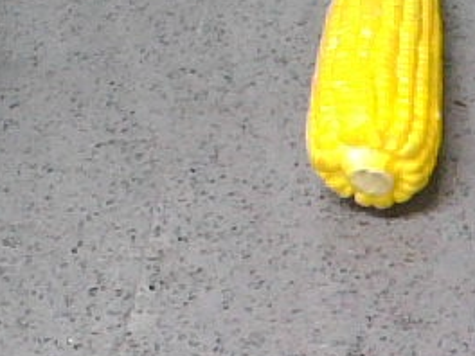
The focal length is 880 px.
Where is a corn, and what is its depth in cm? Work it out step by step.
Pixel: (375, 94)
Edge pixels: (317, 57), (441, 57)
Size in pixels = 441 - 317 = 124 px
Real size ~ 5.0 cm
Depth = focal length * real size / size in pixels = 880 * 5.0 / 124 = 35.5 cm
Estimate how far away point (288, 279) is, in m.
0.334
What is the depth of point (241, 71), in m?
0.409
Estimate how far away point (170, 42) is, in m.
0.424
